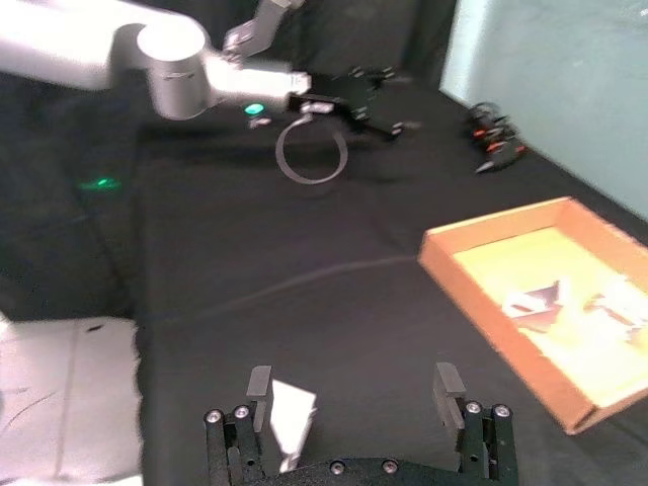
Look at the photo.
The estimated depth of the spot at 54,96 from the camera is 78.7 centimeters.
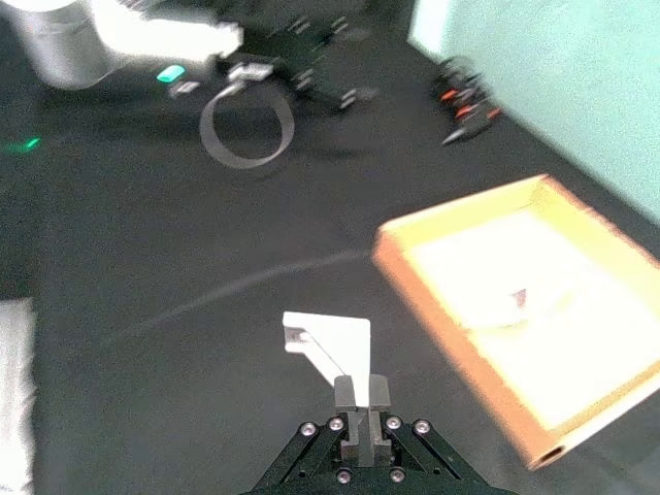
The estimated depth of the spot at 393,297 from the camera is 33.9 centimeters.
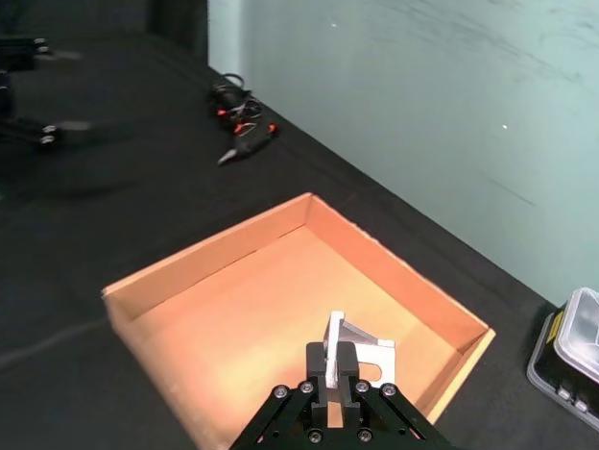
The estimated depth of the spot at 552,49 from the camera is 51.5 centimeters.
